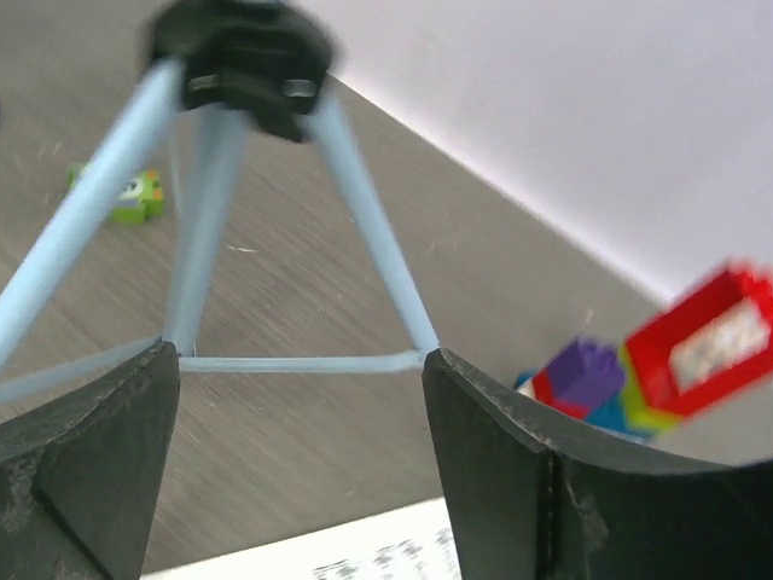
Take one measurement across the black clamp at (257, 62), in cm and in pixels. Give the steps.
Actual size ≈ 5.4 cm
Edge pixels: (151, 30), (323, 83)
Size in pixels = √((323 − 151)² + (83 − 30)²) = 180 px
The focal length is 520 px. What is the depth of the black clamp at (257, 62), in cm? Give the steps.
Depth = focal length × actual size ÷ size in pixels = 520 × 5.4 ÷ 180 = 15.6 cm
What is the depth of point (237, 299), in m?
0.41
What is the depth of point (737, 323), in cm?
35.7
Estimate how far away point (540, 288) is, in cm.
52.8
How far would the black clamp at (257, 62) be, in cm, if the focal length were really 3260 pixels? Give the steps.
Depth = focal length × actual size ÷ size in pixels = 3260 × 5.4 ÷ 180 = 97.8 cm
